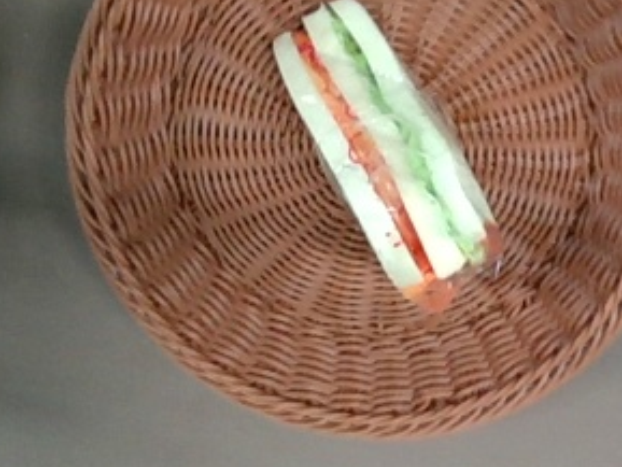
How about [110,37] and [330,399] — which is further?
[330,399]

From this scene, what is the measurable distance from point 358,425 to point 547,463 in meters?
0.133

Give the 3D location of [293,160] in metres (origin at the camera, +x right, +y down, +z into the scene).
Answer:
(-0.008, -0.038, 0.436)

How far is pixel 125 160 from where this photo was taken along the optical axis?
1.401 ft

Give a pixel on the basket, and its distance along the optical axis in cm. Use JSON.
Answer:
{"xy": [575, 132], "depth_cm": 41.4}

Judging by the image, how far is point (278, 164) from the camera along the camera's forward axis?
0.441 metres

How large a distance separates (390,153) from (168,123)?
14.5 centimetres

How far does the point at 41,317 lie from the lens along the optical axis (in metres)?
0.504

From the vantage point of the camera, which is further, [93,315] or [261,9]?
[93,315]

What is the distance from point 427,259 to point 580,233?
133 mm

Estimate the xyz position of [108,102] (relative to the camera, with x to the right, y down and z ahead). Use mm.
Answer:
(-95, -62, 410)

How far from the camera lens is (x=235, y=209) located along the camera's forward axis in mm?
454

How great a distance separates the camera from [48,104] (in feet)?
1.515

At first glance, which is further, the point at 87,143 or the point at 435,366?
the point at 435,366

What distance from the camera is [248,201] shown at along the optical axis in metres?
0.453

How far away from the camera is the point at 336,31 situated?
1.269 feet

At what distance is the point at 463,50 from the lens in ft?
1.316

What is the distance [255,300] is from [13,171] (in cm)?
14.9
